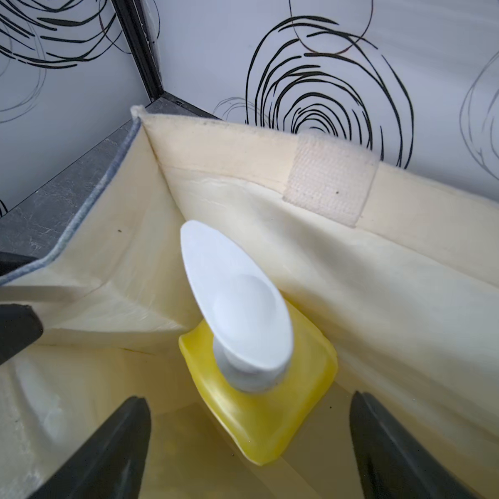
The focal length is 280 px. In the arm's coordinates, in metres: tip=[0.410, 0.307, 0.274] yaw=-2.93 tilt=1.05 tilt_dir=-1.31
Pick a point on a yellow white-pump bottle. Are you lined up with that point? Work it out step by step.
Yellow white-pump bottle: pixel (260, 402)
Spot straight below the gripper: (256, 418)
Offset right in the picture ≈ 0.002 m
Offset up in the picture ≈ 0.006 m
Picture right, in the arm's axes = (cos(yaw), sin(yaw)) = (cos(-2.93), sin(-2.93)) = (-0.978, -0.210)
Picture up, in the arm's axes = (-sin(yaw), cos(yaw)) = (0.210, -0.978)
Move = offset right × picture right + offset up × picture up = 0.002 × (-0.978, -0.210) + 0.006 × (0.210, -0.978) = (-0.001, -0.006) m
Target = tip + move = (0.410, 0.307) + (-0.001, -0.006) = (0.409, 0.301) m
Distance to move = √((-0.001)² + (-0.006)²) = 0.006 m
Lined up (within 0.02 m)? 0.006 < 0.02, so yes
